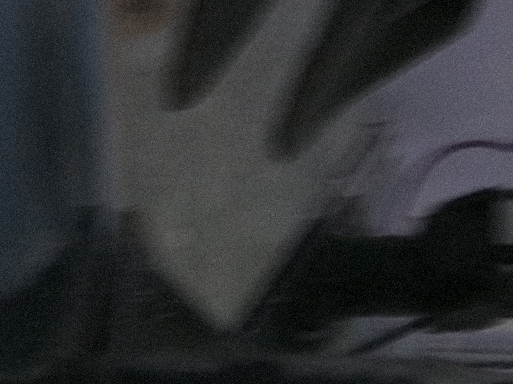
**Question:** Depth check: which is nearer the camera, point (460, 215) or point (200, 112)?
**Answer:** Going with point (200, 112).

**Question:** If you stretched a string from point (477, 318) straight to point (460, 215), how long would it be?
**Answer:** Around 2.8 inches, point to point.

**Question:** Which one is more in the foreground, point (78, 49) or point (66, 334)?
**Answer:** Point (66, 334) is nearer the lens.

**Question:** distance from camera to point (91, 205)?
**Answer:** Roughly 5.2 inches.

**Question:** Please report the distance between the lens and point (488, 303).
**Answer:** 19.0 inches, roughly.

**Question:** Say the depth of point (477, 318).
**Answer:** Estimated at 19.5 inches.

